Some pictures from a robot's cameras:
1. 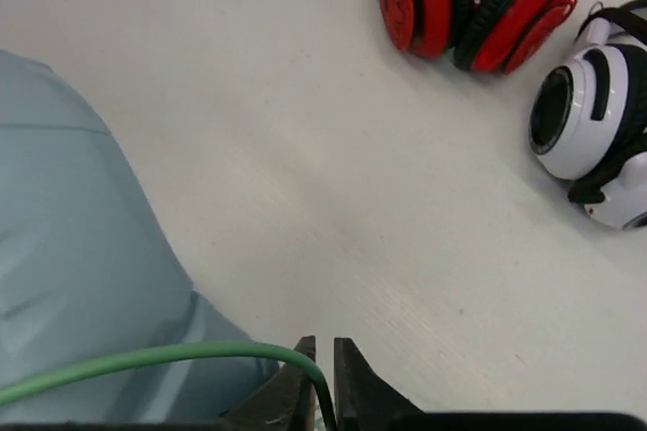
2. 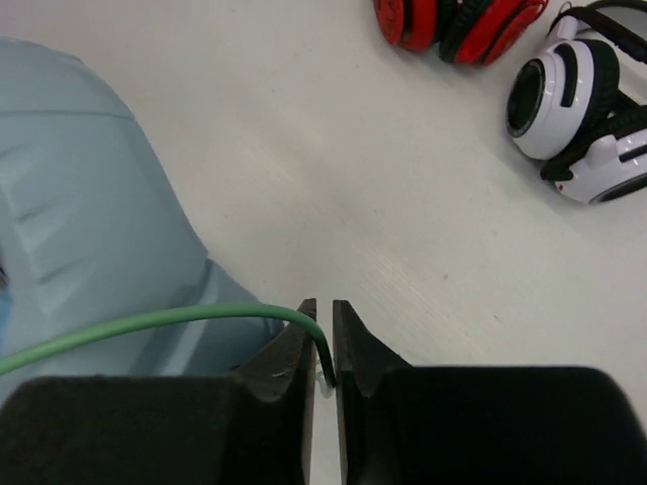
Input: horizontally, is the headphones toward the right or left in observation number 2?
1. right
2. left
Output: 1.
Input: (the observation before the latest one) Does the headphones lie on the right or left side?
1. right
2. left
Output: 1.
